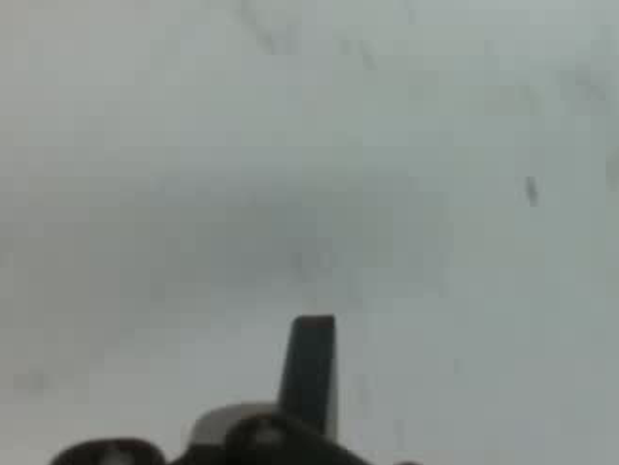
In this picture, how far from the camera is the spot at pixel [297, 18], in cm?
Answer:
Around 36.3 centimetres.
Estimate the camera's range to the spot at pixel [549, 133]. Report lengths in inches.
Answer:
Around 14.0 inches.
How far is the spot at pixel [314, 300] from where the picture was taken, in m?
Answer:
Around 0.348 metres.
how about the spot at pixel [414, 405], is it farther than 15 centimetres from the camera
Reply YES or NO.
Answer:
YES.
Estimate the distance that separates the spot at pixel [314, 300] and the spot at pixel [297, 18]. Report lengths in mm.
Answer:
Around 90 millimetres.
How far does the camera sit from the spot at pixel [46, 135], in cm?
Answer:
Around 35.7 centimetres.
